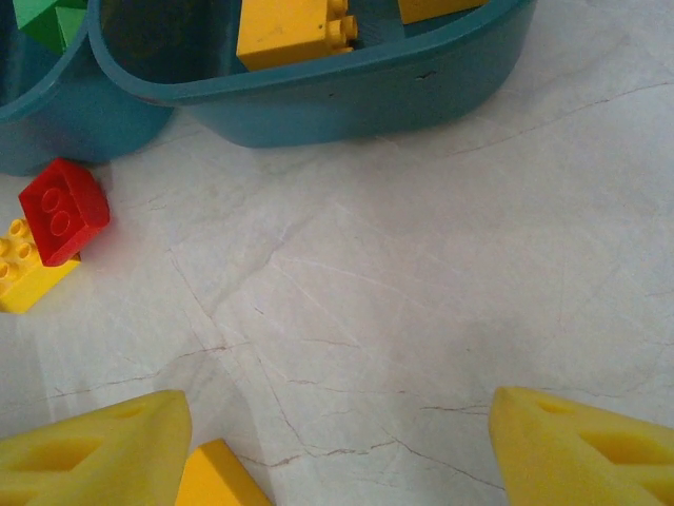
how far away is the teal container near 348,90 from the camera in this shot
A rough figure will do. Not visible? Then just say "absent". -> 13 centimetres.
How far off is pixel 173,257 from whoever took this picture? A rough figure will do. -> 20 centimetres.
green-filled tub visible? Answer yes or no. -> Yes.
Tell me the distance from the viewpoint to pixel 352,313. A rough figure will do. -> 17 centimetres.
